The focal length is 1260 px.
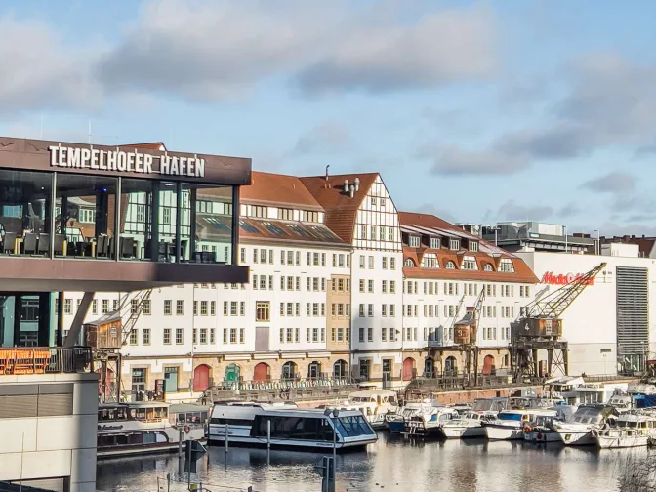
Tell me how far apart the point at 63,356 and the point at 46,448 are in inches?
118

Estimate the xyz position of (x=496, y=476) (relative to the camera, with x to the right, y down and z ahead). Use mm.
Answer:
(9345, 12813, 69916)

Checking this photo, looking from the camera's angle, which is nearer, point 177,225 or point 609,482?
point 177,225

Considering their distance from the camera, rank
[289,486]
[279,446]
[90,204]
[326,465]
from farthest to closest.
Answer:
1. [279,446]
2. [289,486]
3. [90,204]
4. [326,465]

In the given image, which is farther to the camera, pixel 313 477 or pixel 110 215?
pixel 313 477

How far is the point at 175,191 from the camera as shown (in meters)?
42.4

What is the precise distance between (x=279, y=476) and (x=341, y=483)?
166 inches

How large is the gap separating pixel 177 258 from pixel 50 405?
638 centimetres

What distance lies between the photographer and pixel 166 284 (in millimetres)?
42678

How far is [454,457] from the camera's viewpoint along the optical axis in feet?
257

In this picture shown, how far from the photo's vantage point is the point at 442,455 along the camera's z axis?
261 feet

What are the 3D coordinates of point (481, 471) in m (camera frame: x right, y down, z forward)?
(8.77, 12.89, 71.86)

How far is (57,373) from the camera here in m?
40.6

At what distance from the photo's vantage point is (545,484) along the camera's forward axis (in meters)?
67.2

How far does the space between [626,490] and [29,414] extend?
26197 millimetres

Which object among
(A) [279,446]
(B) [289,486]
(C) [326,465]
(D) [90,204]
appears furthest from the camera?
(A) [279,446]

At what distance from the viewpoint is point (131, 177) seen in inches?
1624

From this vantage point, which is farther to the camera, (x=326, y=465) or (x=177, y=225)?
(x=177, y=225)

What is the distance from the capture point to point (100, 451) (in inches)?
2840

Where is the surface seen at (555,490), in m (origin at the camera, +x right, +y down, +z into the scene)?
(11.72, 12.58, 64.77)

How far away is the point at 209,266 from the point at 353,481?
26.1m

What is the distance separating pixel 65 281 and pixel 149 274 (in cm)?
273

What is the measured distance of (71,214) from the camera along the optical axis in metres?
40.6
